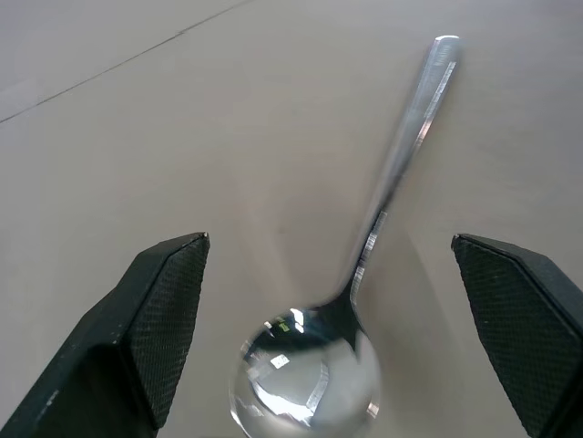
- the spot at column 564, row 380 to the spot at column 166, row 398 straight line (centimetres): 7.1
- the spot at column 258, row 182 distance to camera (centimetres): 14.2
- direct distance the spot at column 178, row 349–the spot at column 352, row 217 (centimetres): 7.1
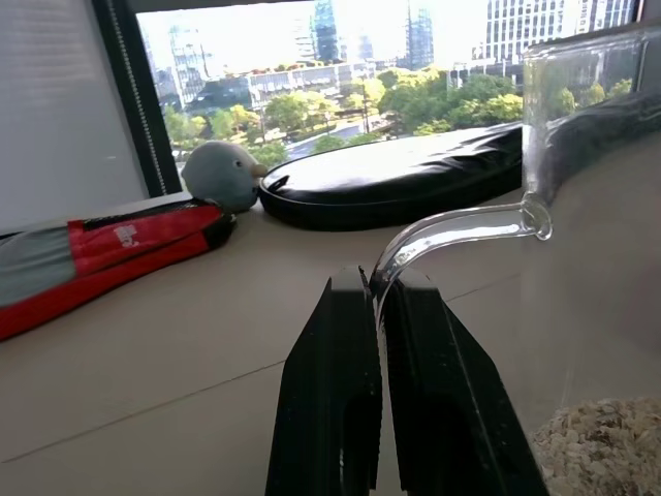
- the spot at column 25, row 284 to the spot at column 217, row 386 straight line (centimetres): 17.3
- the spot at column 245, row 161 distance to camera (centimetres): 37.8
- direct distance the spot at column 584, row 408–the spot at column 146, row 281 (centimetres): 25.2
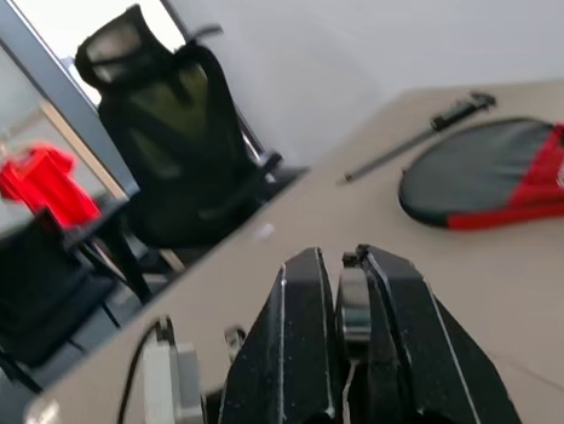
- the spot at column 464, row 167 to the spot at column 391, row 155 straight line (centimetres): 17.3
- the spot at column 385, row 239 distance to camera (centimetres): 52.2
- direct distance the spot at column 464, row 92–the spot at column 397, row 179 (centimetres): 22.0
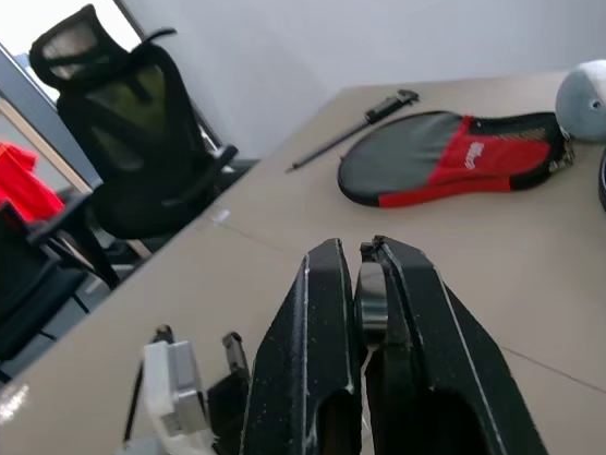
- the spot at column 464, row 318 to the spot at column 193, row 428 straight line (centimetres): 21.3
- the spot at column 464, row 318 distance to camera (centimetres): 6.7
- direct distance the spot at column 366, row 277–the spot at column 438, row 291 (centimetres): 1.2
